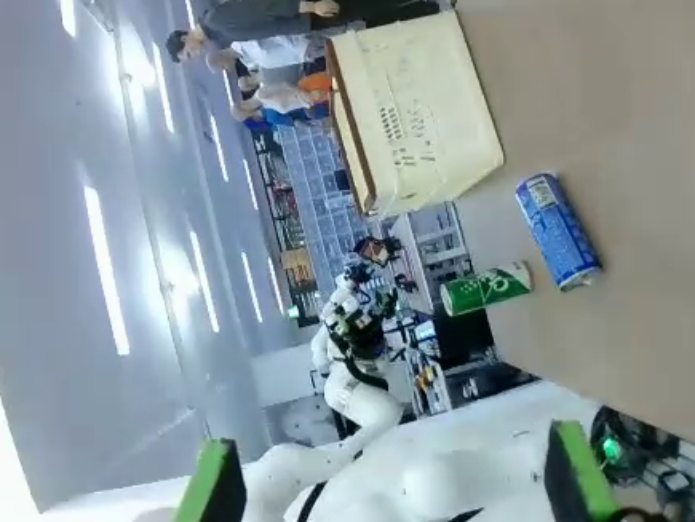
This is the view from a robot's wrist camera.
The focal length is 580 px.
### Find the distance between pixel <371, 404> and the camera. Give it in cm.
About 121.6 cm.

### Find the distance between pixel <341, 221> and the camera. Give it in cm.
About 535.3 cm.

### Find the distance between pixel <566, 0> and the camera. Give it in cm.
About 46.2 cm.

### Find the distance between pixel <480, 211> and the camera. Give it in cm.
About 99.6 cm.

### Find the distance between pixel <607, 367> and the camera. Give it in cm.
About 59.1 cm.

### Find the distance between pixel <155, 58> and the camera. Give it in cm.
About 491.4 cm.

